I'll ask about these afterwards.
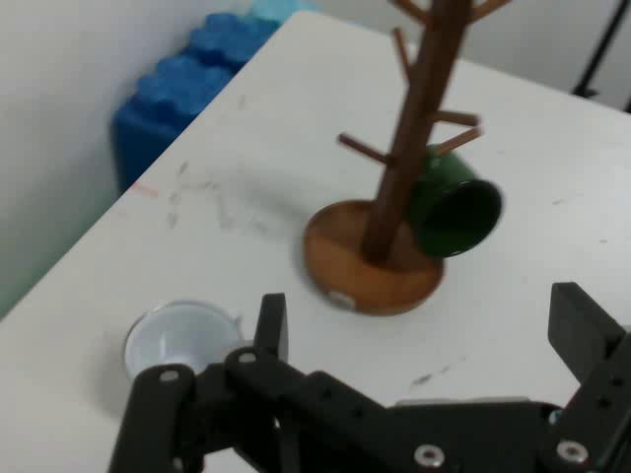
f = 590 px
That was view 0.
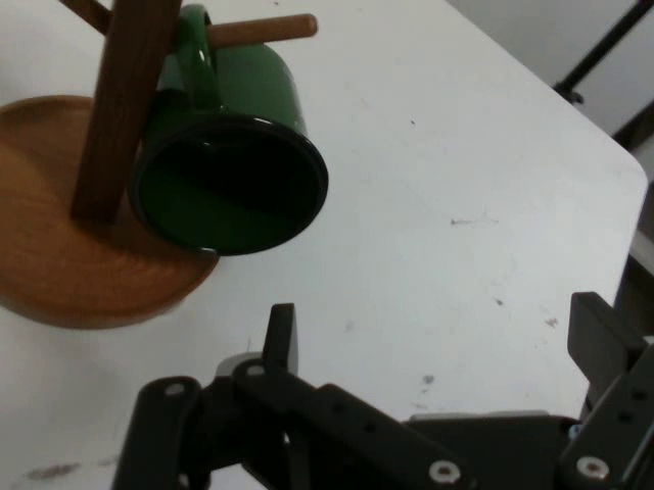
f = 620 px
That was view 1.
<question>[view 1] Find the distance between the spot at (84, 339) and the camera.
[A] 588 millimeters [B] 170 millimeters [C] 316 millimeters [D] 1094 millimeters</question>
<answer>[C] 316 millimeters</answer>
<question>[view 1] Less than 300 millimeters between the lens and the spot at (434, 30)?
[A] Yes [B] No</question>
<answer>[B] No</answer>
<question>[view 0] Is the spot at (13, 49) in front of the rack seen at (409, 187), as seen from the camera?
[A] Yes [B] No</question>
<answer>[B] No</answer>
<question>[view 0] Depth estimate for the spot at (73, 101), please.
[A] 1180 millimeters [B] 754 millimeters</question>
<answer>[B] 754 millimeters</answer>
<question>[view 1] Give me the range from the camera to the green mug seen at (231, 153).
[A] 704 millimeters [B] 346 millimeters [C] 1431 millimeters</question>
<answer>[B] 346 millimeters</answer>
